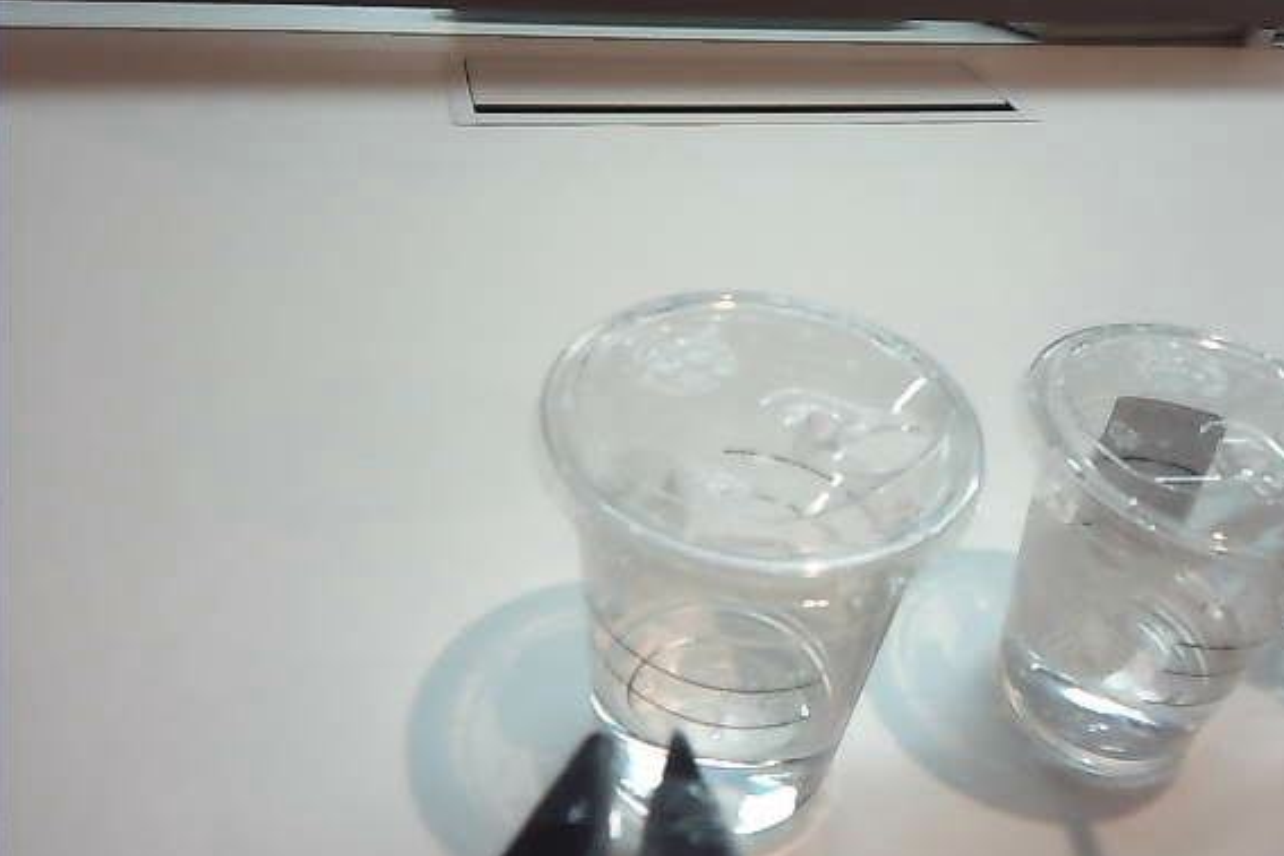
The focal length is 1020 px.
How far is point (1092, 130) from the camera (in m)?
0.74
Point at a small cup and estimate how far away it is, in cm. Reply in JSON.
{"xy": [762, 456], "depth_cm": 21.6}
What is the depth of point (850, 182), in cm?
62.1
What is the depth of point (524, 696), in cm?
30.4
